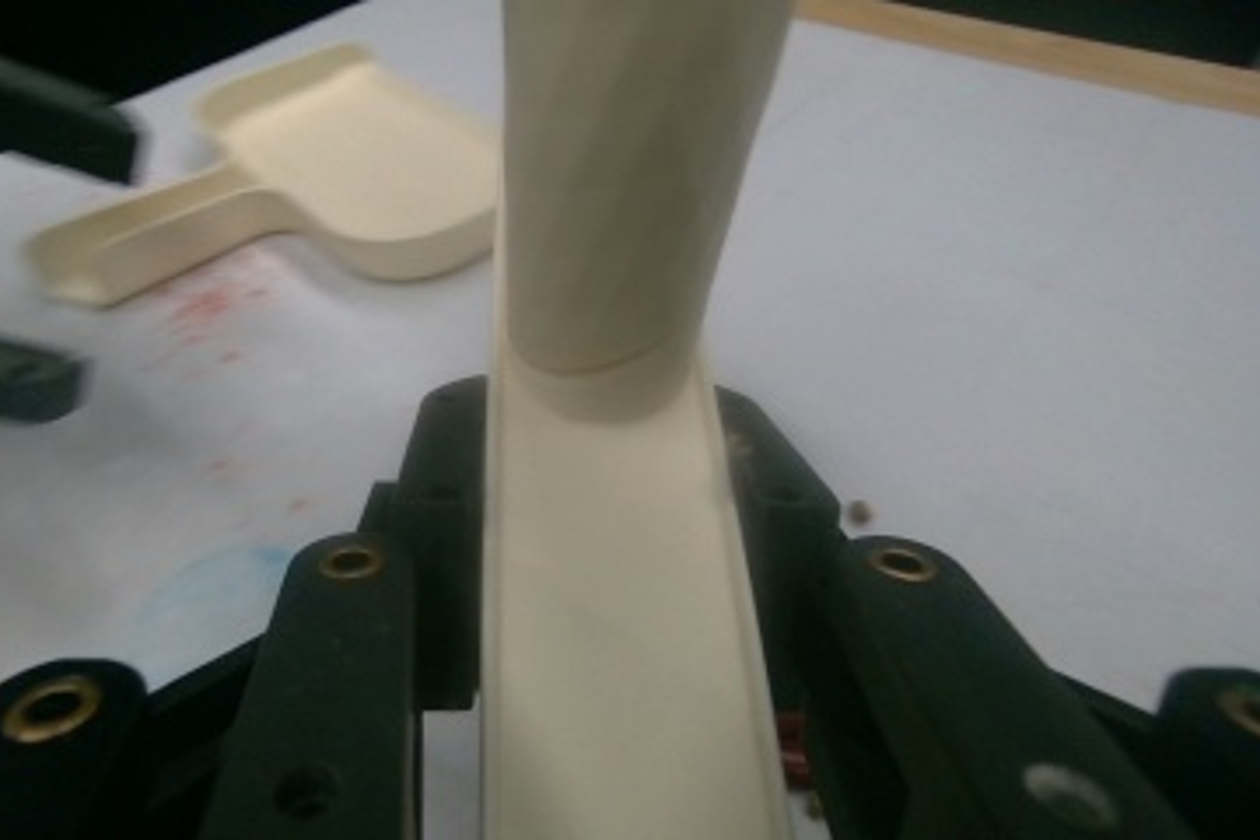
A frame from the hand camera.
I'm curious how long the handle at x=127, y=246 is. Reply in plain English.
3.3 inches.
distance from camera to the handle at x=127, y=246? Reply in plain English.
That's 10.1 inches.
